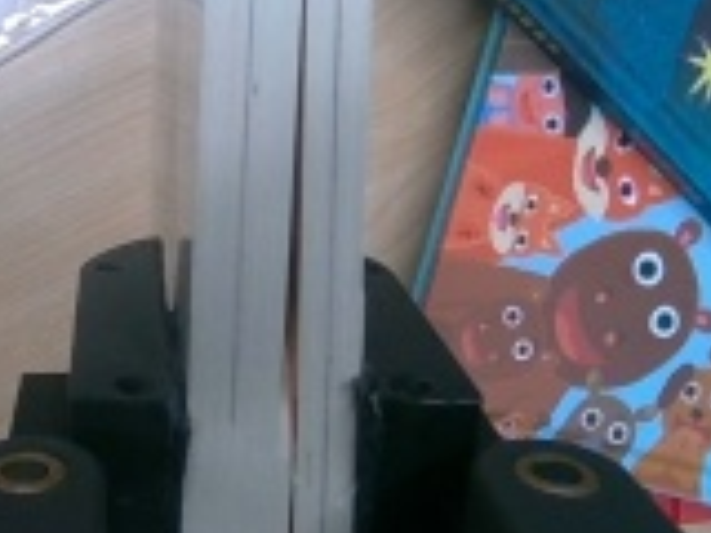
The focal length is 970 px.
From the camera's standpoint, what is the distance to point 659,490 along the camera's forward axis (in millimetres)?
298

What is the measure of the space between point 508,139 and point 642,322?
0.213ft

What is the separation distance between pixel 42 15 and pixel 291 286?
0.189 m

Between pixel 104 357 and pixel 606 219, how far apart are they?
0.219 metres

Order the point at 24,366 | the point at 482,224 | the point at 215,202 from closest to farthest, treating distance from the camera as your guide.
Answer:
1. the point at 215,202
2. the point at 24,366
3. the point at 482,224

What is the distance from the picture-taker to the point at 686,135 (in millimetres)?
281

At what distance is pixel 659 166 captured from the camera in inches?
11.24

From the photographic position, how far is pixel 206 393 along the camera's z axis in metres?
0.081

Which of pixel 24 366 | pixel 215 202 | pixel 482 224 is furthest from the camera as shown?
pixel 482 224

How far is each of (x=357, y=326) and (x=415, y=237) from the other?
20.1 centimetres

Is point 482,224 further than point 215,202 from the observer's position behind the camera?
Yes

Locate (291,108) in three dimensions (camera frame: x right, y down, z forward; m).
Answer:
(-0.006, -0.013, 0.084)

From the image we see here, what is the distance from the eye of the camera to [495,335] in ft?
0.900

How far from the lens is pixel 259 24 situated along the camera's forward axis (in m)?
0.083

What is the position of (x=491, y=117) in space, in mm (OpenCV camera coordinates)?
(33, -39, 269)

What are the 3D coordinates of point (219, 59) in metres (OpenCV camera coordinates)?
(-0.012, -0.017, 0.082)

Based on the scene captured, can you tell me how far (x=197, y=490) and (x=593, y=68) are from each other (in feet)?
0.704

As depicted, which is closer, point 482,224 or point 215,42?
point 215,42

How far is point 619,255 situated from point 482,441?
8.29 inches

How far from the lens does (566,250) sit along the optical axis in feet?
0.919

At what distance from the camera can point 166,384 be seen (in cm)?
8.0

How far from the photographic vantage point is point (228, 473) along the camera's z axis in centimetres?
8.1
